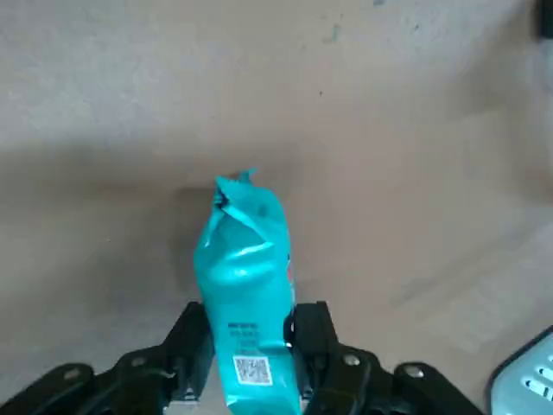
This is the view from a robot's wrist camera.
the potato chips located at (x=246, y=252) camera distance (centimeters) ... 11
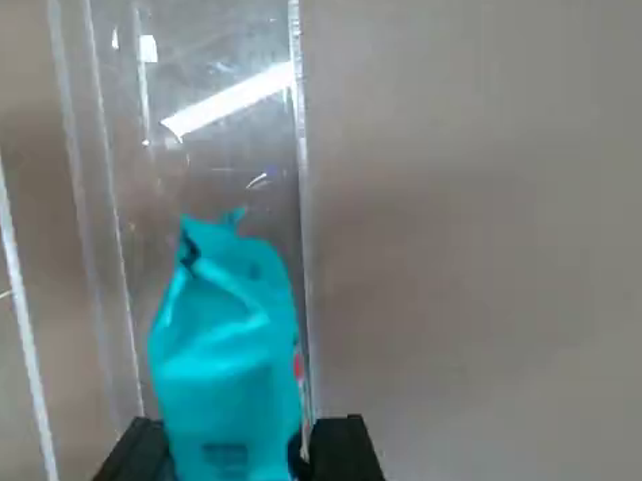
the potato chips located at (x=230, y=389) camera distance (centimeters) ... 11
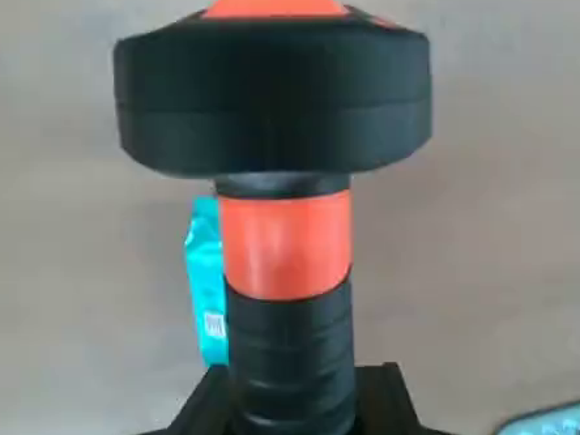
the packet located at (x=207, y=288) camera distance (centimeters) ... 32
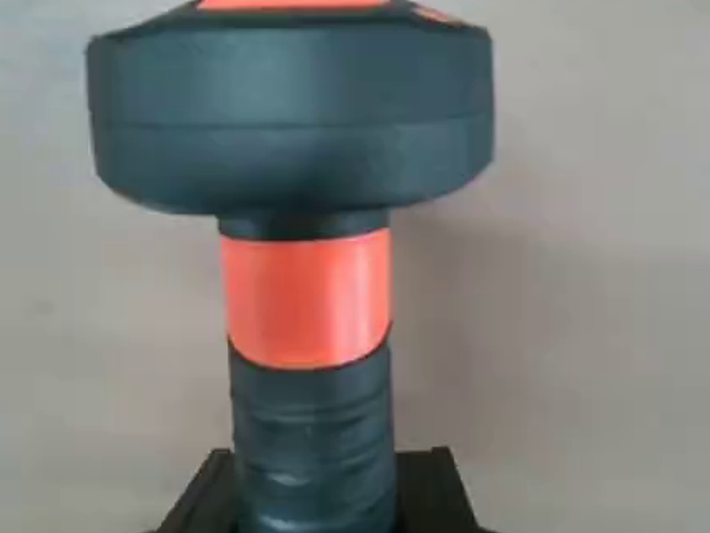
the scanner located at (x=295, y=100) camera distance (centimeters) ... 7
